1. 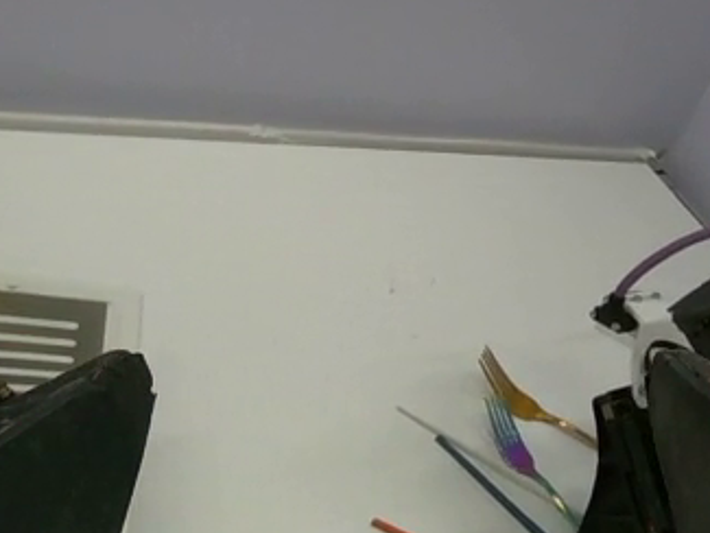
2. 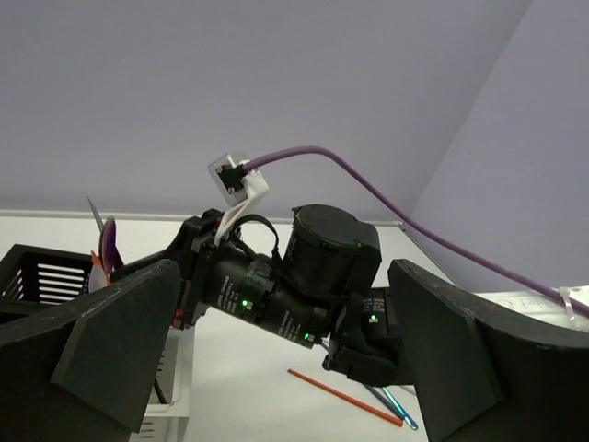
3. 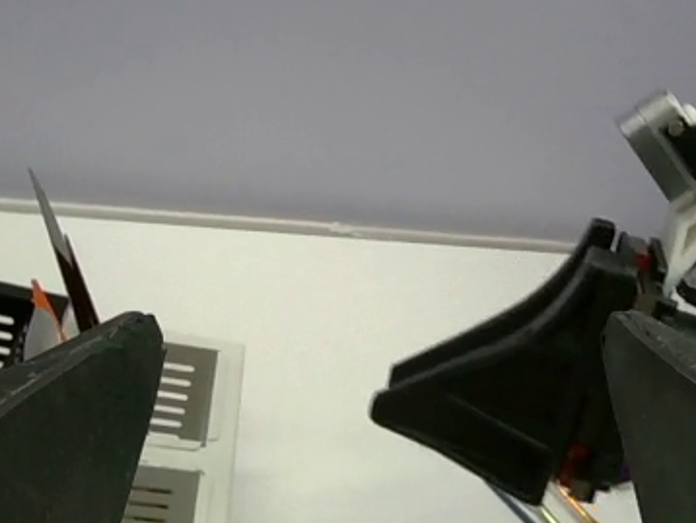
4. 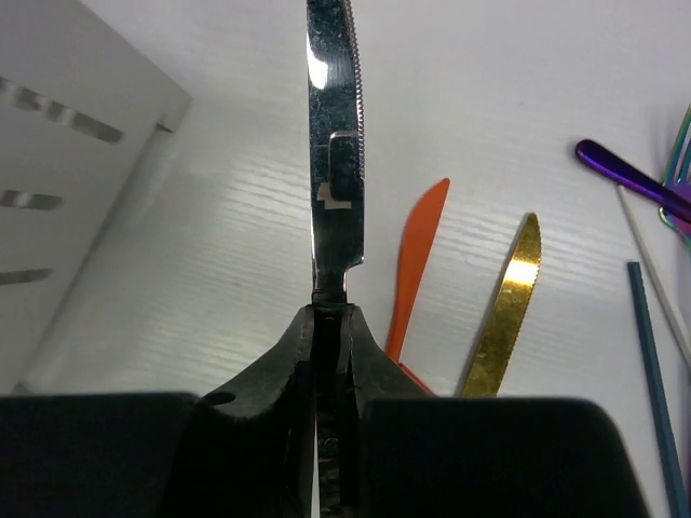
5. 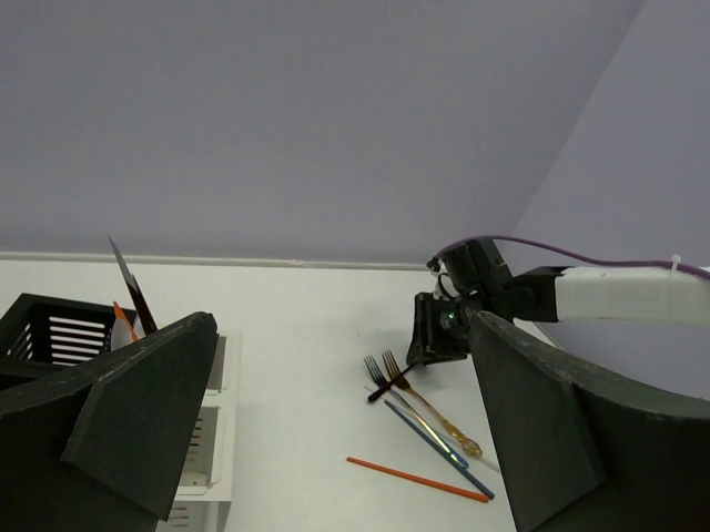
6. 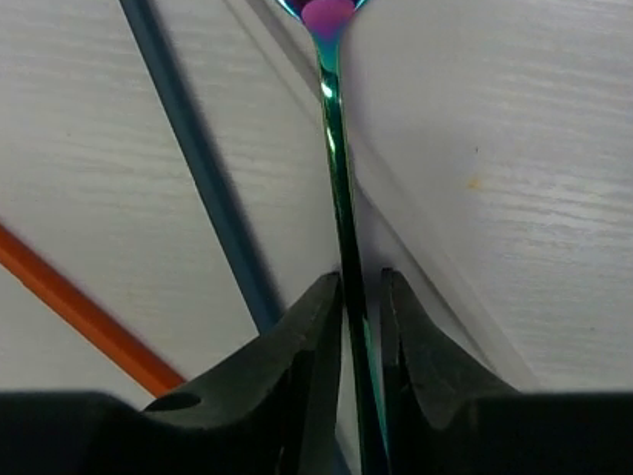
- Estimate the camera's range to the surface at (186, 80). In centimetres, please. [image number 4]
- about 20.4 cm
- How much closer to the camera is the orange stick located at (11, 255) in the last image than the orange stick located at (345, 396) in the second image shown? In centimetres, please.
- 38.3 cm
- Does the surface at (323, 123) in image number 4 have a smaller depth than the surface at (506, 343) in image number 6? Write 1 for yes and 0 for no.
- 1
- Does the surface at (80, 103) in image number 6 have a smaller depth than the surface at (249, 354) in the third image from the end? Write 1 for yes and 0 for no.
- 1
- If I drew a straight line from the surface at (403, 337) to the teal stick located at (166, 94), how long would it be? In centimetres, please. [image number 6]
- about 7.6 cm
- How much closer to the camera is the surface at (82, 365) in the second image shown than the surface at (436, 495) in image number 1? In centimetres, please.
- 47.5 cm
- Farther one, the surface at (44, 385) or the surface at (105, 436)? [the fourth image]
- the surface at (44, 385)
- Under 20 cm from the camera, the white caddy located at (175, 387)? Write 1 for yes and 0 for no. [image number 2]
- 0
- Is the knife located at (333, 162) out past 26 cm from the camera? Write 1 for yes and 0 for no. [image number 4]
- 0
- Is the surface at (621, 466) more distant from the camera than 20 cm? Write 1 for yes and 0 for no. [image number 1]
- 1
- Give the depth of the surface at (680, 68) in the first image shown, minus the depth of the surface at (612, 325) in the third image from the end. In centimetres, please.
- 76.8 cm
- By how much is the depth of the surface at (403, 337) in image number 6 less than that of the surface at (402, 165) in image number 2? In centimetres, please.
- 89.6 cm
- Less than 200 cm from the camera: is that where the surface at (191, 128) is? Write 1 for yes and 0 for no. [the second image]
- 1
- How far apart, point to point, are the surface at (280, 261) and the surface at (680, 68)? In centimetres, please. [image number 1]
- about 58.0 cm
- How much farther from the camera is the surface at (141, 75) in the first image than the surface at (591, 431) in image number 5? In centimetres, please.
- 68.8 cm
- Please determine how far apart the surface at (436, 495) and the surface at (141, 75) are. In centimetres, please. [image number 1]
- about 44.4 cm
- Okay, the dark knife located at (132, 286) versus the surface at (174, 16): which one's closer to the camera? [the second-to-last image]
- the dark knife located at (132, 286)
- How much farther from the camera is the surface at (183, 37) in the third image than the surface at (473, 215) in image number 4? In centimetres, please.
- 50.6 cm
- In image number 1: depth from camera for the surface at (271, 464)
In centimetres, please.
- about 53.5 cm
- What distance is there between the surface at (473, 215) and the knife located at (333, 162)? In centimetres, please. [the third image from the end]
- about 10.6 cm
